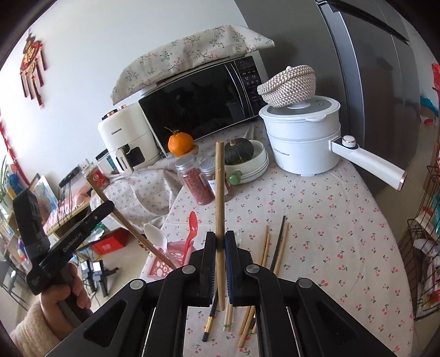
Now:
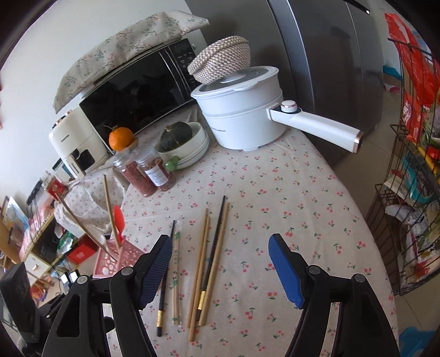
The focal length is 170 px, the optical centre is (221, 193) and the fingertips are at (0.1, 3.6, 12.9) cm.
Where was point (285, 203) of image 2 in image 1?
[338, 228]
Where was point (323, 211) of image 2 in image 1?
[368, 239]
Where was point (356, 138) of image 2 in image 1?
[401, 178]
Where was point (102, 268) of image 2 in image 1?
[157, 269]
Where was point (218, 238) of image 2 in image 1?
[279, 254]
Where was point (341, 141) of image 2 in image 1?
[389, 179]
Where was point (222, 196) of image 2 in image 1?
[282, 216]
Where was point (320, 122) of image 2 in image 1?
[374, 160]
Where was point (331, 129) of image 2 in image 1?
[382, 167]
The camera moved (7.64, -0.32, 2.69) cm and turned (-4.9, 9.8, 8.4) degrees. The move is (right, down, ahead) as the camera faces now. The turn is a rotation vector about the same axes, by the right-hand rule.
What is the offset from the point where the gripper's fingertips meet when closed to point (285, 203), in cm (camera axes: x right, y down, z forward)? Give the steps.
Same point in image 1: (338, 228)
Lens distortion: too large to triangulate
Depth by eye ≈ 29.6 cm
Right of the camera ≈ 11.9 cm
Down from the camera ≈ 1.8 cm
Offset = (right, down, depth) - fingertips = (11.9, 1.8, 29.6) - (0.1, 3.6, 12.9) = (11.8, -1.8, 16.7) cm
Is that point where the fingertips would close? no
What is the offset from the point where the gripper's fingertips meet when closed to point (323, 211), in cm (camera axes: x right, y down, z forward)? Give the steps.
Same point in image 1: (368, 239)
Lens distortion: too large to triangulate
Depth by eye ≈ 25.3 cm
Right of the camera ≈ 17.6 cm
Down from the camera ≈ 3.1 cm
Offset = (right, down, depth) - fingertips = (17.6, 3.1, 25.3) - (0.1, 3.6, 12.9) = (17.5, -0.5, 12.4) cm
Is that point where the fingertips would close? no
